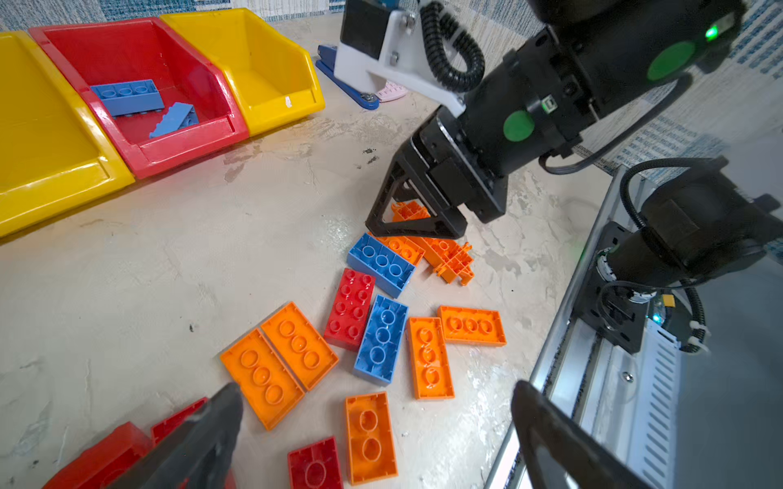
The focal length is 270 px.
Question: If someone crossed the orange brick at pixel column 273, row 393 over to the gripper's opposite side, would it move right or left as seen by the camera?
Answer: right

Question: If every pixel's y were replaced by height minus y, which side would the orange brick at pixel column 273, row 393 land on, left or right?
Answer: left

